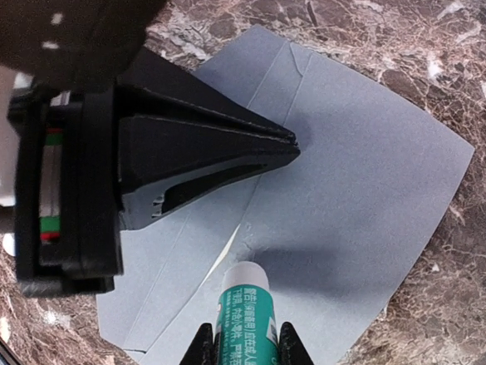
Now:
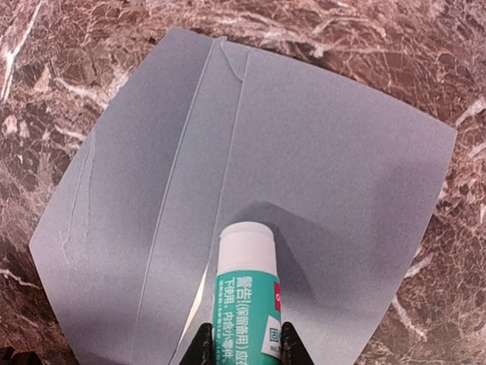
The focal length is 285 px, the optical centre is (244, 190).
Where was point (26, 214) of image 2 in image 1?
hidden
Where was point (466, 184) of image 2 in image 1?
[460, 63]
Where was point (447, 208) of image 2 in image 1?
[447, 81]
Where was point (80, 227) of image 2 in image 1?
hidden
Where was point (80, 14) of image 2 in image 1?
out of view
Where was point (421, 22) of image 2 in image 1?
out of view
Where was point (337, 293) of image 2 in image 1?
[362, 157]
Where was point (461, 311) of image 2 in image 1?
out of view
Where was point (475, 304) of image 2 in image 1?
out of view
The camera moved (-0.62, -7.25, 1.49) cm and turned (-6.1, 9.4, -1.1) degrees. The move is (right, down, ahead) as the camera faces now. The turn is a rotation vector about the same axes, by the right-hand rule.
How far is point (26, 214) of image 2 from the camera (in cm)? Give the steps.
In image 1: hidden, so can't triangulate
Depth ≈ 13.0 cm
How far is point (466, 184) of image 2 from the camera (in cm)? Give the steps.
In image 1: (460, 63)
Lens distortion: too large to triangulate
Depth ≈ 10.2 cm
